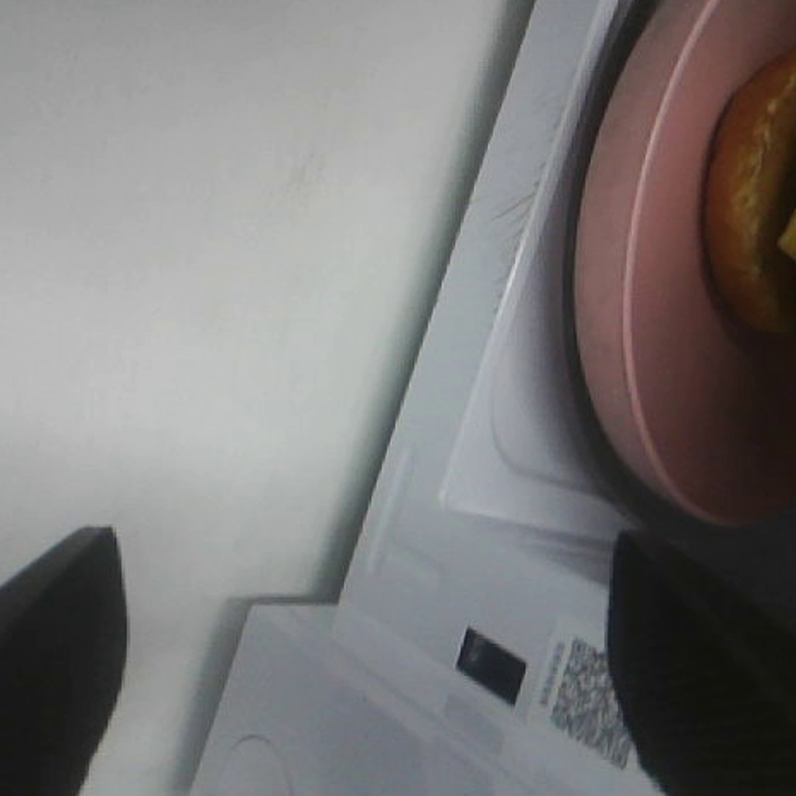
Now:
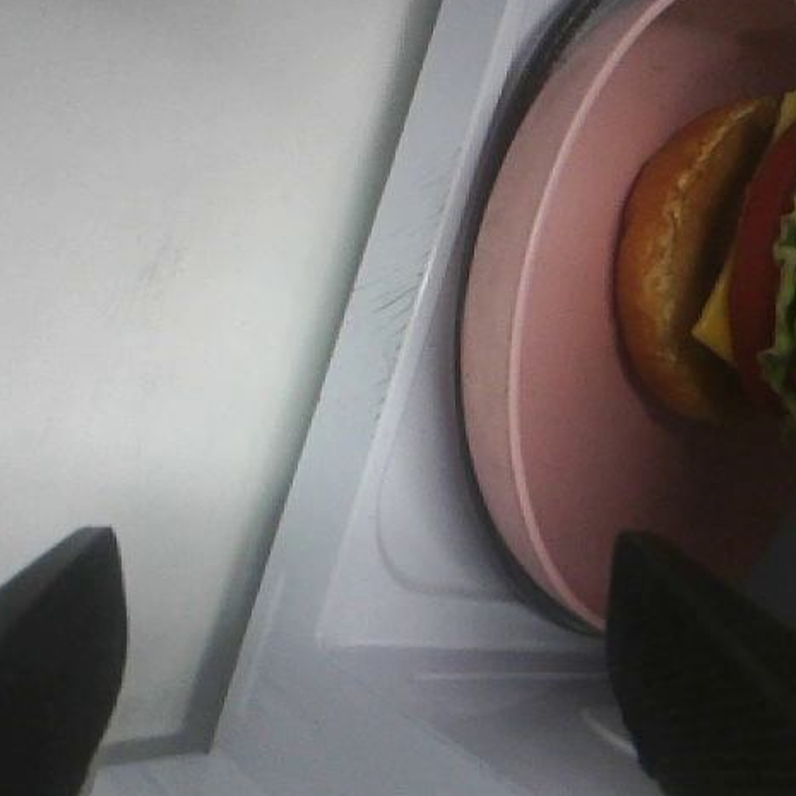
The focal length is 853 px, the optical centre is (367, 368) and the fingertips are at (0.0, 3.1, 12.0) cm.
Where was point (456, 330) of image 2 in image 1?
[568, 232]
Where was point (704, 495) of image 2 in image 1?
[772, 411]
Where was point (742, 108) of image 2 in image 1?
out of view
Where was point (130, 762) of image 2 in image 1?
[276, 605]
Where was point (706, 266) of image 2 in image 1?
[790, 184]
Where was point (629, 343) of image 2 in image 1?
[713, 260]
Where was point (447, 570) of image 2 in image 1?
[546, 461]
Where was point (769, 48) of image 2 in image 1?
out of view
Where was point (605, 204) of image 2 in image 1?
[702, 126]
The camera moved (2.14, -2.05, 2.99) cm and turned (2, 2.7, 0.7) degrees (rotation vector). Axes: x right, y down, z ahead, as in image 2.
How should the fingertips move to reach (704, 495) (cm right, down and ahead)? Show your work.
Same point in image 1: (772, 411)
Lens distortion: small
Without the rotation = (772, 411) rotated by (-2, -2.7, -0.7) degrees = (725, 435)
Disparity in y = 435 - 495 = -60 px
Pixels from centre = 435 - 368 = 67 px
Depth = (focal length * move down - pixels from centre * move ahead) / disparity = (853 * (-2.05) - 67 * 2.99) / (-60) = (-1748.65 - 200.33) / (-60) = -1948.98 / (-60) = 32.5 cm
Right of the camera = (x - centre x) * depth / focal length = (704 - 367) * 32.5 / 853 = 12.8 cm
Down from the camera = (y - centre y) * depth / focal length = (495 - 368) * 32.5 / 853 = 4.8 cm
From the fingertips = (right, down, depth) - fingertips = (12.8, 4.8, 32.5) - (0.0, 3.1, 12.0) = (12.8, 1.7, 20.5) cm
Is that point where the fingertips would close? no
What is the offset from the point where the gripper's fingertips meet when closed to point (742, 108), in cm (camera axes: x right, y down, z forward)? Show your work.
Same point in image 1: out of view, so can't triangulate
Depth ≈ 27.0 cm
Right of the camera ≈ 11.7 cm
Down from the camera ≈ -8.1 cm
From the fingertips = (right, down, depth) - fingertips = (11.7, -8.1, 27.0) - (0.0, 3.1, 12.0) = (11.7, -11.2, 15.0) cm
Is that point where the fingertips would close? no
